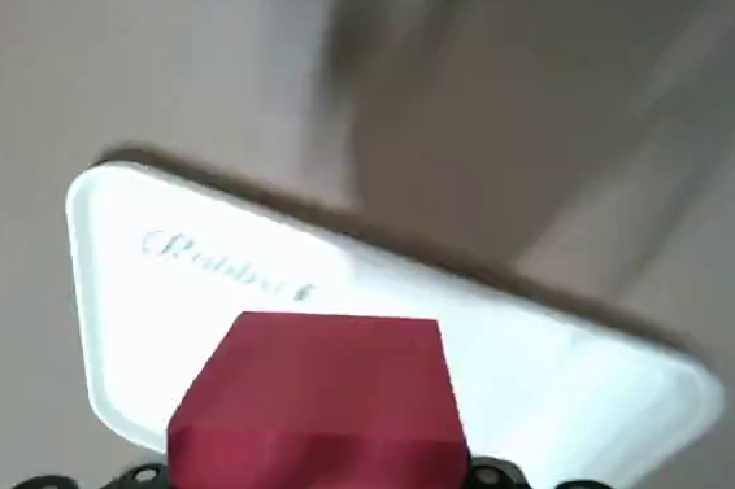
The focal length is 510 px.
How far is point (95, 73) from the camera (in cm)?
18.6
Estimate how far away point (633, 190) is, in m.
0.176
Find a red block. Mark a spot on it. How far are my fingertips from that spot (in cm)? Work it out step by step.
Where the fingertips would meet: pixel (334, 423), depth ≈ 15.6 cm
Red block: pixel (316, 441), depth ≈ 10.6 cm
Forward = object depth − fingertip depth = 10.6 − 15.6 = -5.0 cm
Right of the fingertips ≈ -0.1 cm
Down from the fingertips ≈ -1.2 cm
Total distance = √(forward² + right² + down²) = √((-5.0)² + (-0.1)² + (-1.2)²) = 5.1 cm
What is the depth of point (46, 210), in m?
0.232
